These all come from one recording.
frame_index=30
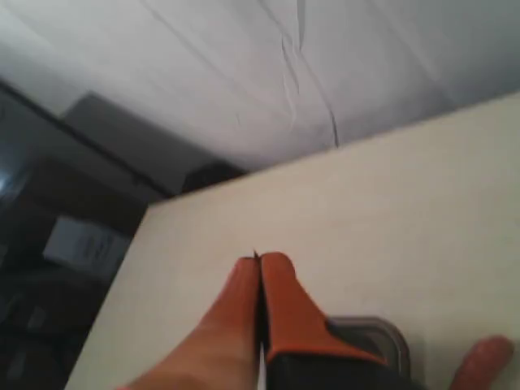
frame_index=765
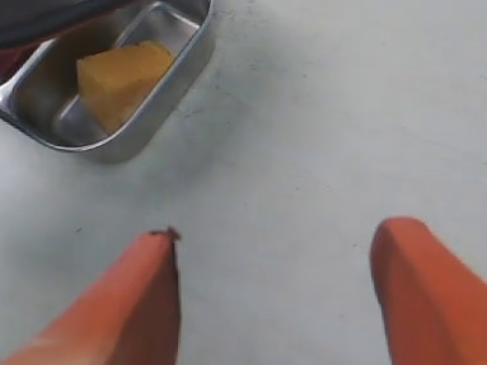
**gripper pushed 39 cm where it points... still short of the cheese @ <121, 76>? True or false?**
False

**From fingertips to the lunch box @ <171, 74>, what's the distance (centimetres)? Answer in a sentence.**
The gap between the jaw tips and the lunch box @ <171, 74> is about 27.3 cm.

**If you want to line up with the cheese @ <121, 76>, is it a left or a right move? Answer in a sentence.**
The lateral correction needed for the cheese @ <121, 76> is to the left.

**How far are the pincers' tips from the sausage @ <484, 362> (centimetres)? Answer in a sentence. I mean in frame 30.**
From the end effector fingertips to the sausage @ <484, 362> it is 35.0 cm.

